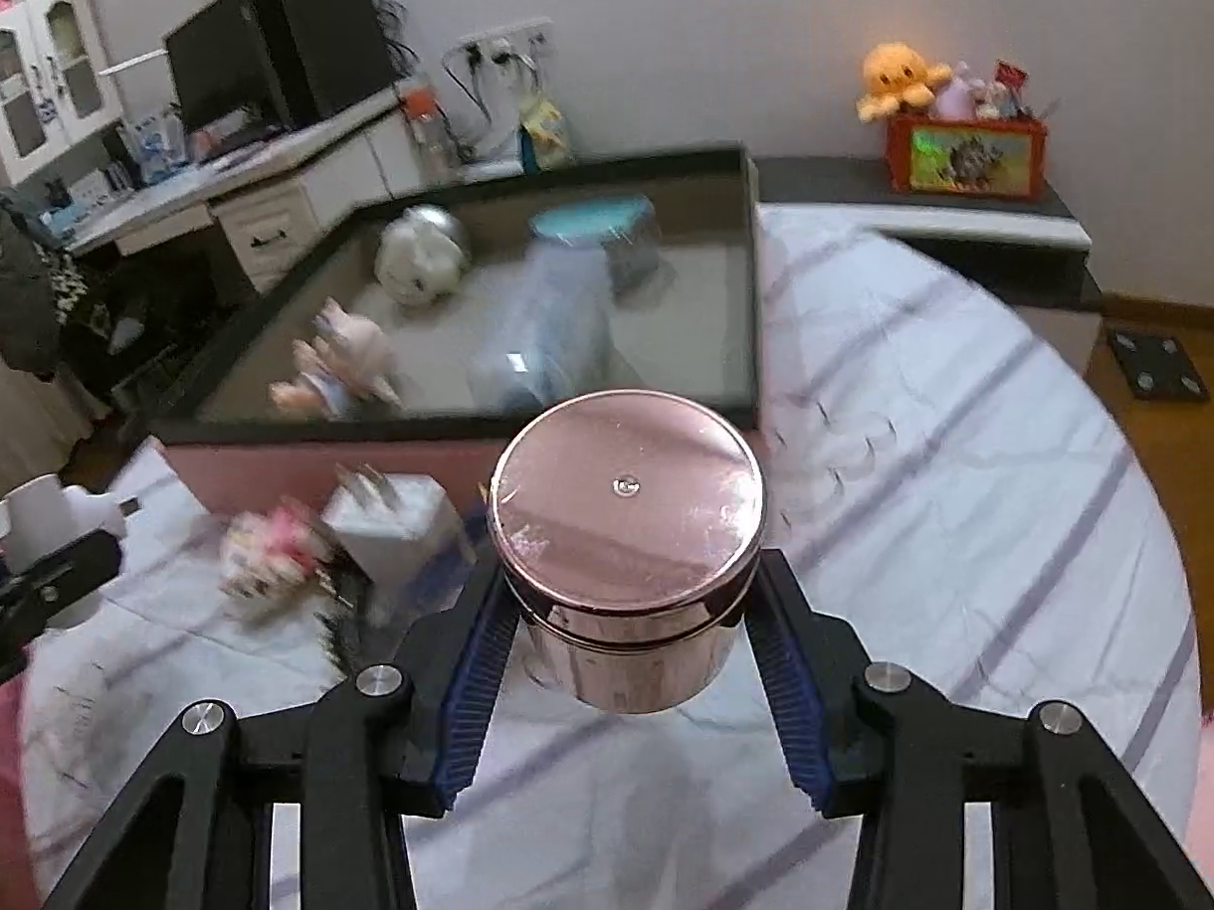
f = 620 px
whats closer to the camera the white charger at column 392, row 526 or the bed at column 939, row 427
Going with the white charger.

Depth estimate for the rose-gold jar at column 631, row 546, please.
The camera is 8.8 cm from the rose-gold jar at column 631, row 546.

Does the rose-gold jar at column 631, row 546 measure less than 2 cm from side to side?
no

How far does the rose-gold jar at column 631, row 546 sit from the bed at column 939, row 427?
The distance is about 17.9 cm.

